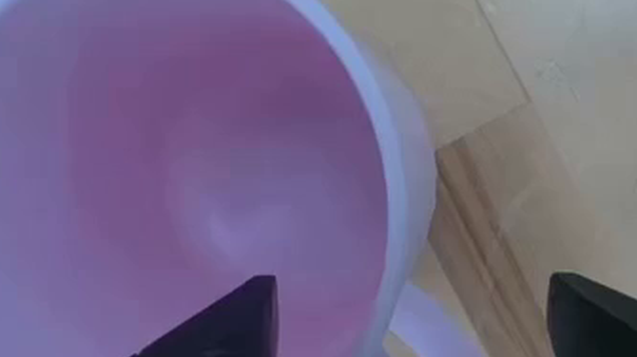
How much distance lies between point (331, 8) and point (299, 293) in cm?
8.5

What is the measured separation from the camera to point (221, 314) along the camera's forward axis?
0.289 feet

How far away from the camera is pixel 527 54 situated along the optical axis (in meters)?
0.169

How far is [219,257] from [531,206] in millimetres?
92

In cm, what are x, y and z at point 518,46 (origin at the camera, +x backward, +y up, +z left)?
(-17.0, 3.7, -5.6)

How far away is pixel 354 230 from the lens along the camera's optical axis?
179 mm

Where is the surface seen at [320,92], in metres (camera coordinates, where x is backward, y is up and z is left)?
(-0.175, 0.024, -0.001)

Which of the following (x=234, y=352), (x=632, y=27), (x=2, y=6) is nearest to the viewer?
(x=234, y=352)

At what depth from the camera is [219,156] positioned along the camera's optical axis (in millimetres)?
183

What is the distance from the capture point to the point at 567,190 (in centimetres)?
17.0

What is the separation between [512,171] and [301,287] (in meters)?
0.070

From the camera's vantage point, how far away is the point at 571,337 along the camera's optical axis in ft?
0.304

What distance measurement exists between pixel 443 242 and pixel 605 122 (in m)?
0.056

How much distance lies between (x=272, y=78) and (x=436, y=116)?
0.048 metres

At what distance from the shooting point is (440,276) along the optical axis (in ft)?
0.592

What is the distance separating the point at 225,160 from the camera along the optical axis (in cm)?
18.4

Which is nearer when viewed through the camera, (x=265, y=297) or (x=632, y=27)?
(x=265, y=297)

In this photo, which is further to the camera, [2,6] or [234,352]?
[2,6]

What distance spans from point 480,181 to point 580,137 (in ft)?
0.099

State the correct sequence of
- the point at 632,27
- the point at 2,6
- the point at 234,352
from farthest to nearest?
the point at 632,27 → the point at 2,6 → the point at 234,352

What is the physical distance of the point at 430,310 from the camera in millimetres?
181

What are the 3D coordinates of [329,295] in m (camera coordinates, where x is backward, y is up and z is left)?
(-0.182, -0.035, -0.004)
